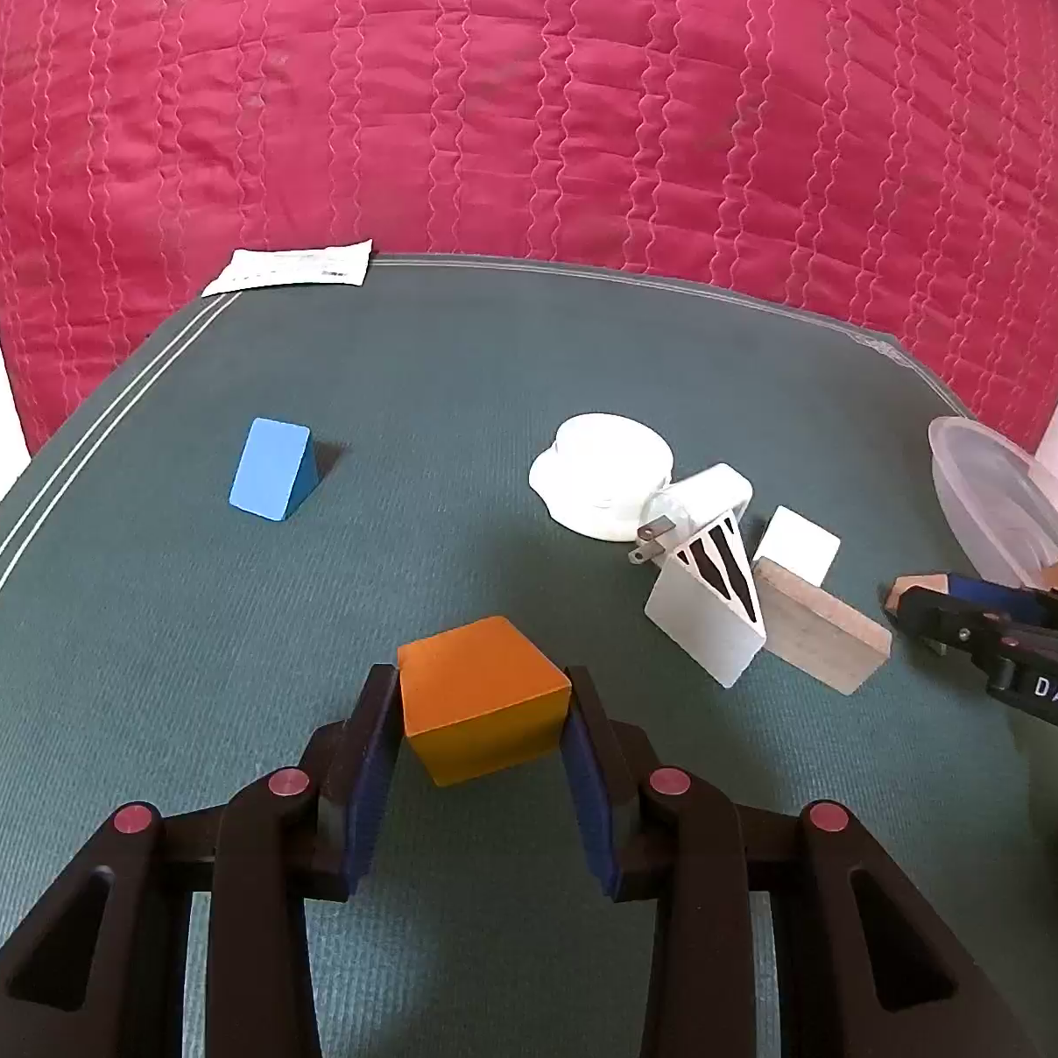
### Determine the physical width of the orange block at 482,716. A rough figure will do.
roughly 3 cm

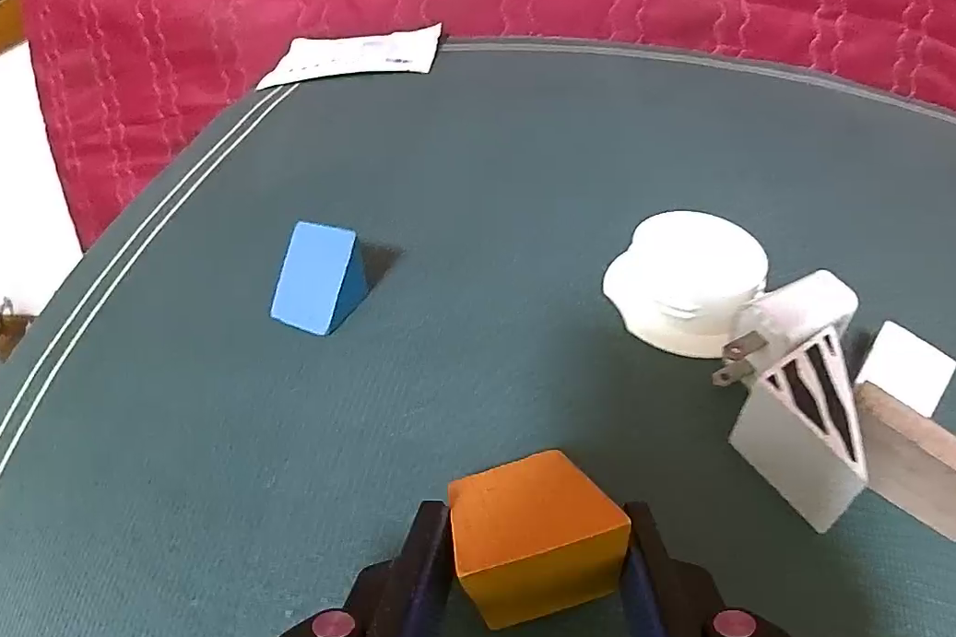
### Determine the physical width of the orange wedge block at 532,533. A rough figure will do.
roughly 3 cm

